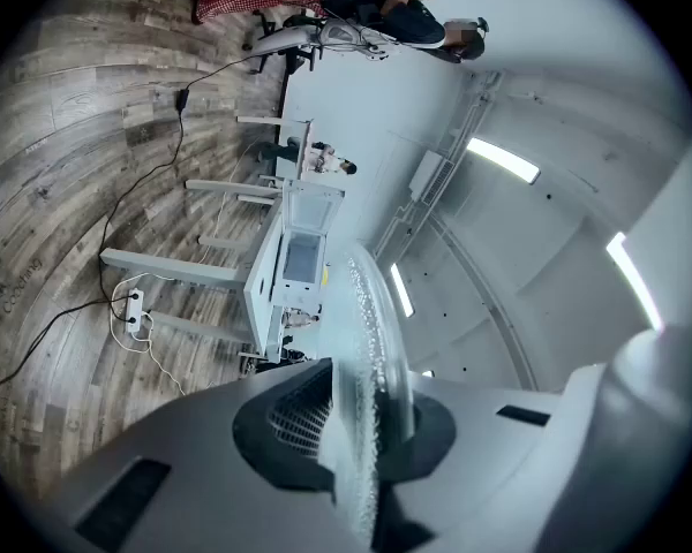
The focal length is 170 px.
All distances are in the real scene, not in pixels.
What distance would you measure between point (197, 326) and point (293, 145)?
8.606 ft

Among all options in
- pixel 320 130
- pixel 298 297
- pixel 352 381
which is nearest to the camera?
pixel 352 381

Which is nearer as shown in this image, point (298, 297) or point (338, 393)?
point (338, 393)

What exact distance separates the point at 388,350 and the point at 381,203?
4033 millimetres

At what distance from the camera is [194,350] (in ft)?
3.900

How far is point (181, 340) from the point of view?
1.007 metres

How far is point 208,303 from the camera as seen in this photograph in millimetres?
1449

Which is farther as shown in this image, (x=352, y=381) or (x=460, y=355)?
(x=460, y=355)

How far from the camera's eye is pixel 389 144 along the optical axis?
275.8cm

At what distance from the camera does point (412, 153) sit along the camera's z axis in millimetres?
2879

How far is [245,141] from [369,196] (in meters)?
2.661

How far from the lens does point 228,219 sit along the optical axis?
64.23 inches

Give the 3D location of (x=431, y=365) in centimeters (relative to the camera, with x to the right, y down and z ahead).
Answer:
(169.4, 176.1, 304.3)

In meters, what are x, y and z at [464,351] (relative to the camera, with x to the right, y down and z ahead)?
(1.992, 1.278, 2.508)

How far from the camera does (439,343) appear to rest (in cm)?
298.9

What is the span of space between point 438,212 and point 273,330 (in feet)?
11.483

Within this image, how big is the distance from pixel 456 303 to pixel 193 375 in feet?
12.260

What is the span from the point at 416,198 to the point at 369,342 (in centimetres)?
366.9

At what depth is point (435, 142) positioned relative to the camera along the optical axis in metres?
2.676

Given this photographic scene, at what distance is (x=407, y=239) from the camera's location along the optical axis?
11.887 feet

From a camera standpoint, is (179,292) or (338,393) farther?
(179,292)

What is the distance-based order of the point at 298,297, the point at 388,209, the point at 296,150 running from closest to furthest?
the point at 298,297 → the point at 296,150 → the point at 388,209

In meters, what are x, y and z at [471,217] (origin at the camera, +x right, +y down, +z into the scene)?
(2.058, -0.958, 2.432)
